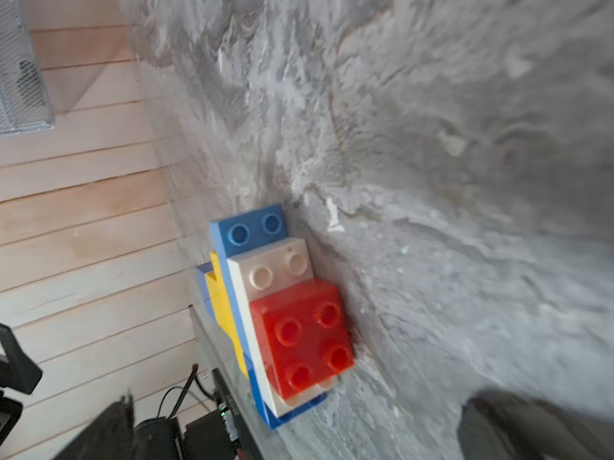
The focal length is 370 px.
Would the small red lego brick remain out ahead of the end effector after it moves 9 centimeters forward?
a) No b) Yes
a
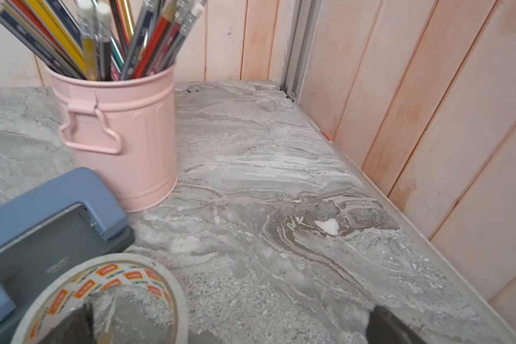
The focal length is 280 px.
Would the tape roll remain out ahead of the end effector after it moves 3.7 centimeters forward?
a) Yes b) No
a
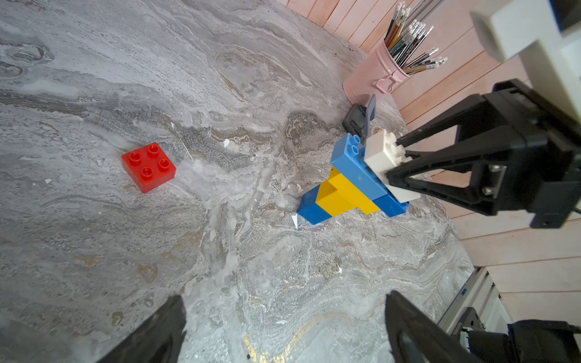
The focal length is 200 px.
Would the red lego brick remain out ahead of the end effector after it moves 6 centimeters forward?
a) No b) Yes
b
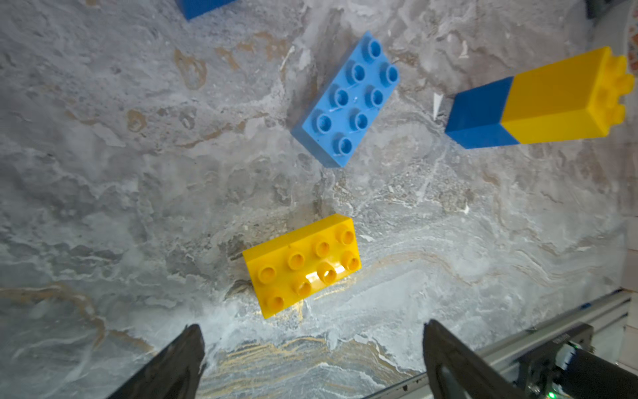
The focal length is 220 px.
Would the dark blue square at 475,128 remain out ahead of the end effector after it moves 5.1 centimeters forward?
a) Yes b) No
a
